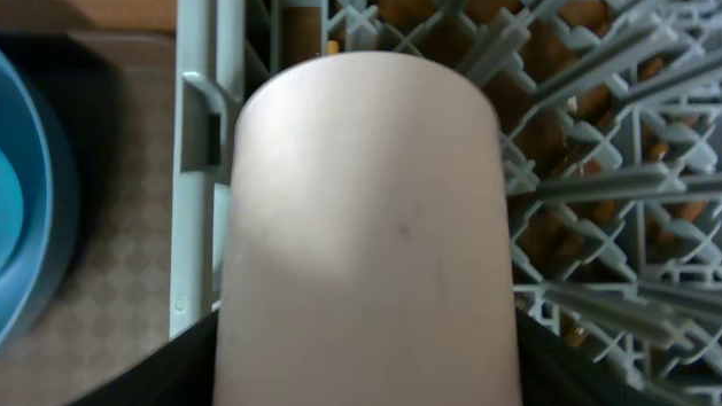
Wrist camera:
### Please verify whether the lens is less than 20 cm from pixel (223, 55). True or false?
True.

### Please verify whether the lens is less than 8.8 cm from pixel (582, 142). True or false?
False.

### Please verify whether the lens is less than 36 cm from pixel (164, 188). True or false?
True.

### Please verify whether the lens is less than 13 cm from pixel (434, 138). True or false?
True.

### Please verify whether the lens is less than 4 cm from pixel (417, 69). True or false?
False.

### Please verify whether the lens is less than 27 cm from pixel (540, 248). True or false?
True.

